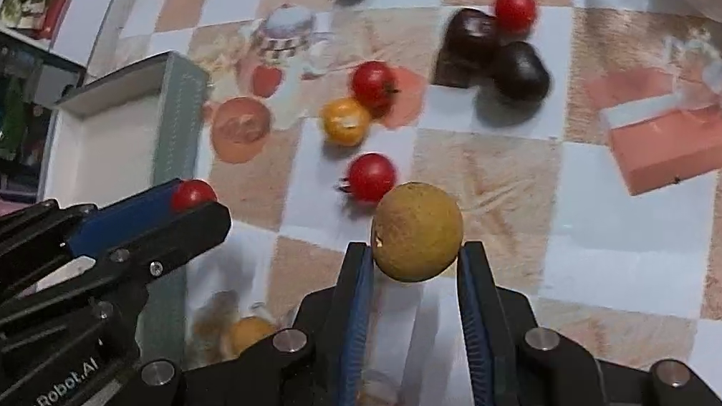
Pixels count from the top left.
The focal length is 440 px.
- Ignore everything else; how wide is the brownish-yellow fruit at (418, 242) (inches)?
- Probably around 1.0 in.
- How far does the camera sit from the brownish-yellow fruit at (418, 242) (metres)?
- 0.112 m from the camera.
